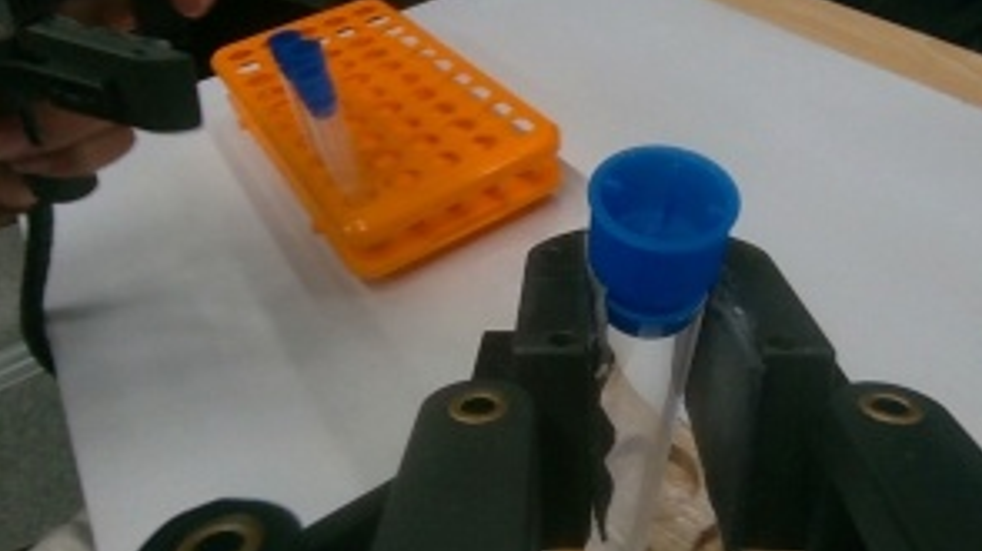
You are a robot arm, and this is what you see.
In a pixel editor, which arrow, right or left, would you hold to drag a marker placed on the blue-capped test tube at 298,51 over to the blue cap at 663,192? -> right
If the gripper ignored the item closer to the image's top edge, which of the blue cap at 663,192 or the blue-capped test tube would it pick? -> the blue cap
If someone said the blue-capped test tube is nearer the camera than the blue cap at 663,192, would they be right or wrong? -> wrong
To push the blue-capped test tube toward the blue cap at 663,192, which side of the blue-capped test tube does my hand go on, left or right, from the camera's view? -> left
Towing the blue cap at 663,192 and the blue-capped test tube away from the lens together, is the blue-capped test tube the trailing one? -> no
